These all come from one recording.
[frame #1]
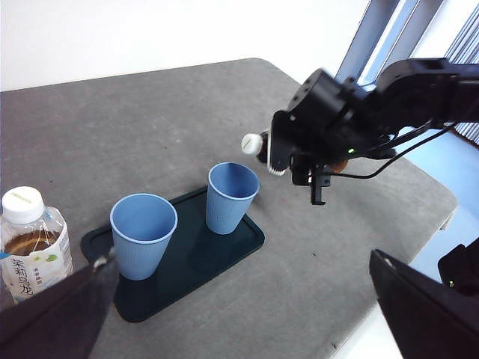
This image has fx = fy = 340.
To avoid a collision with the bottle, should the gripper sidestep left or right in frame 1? right
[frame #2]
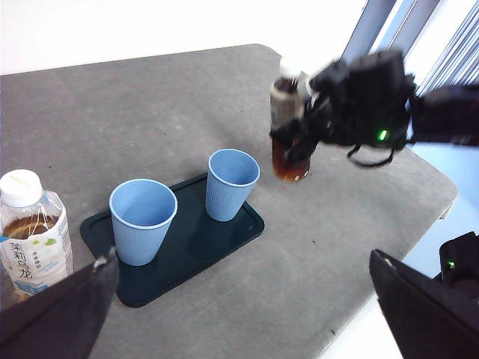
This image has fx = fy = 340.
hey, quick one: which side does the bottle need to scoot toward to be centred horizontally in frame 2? right
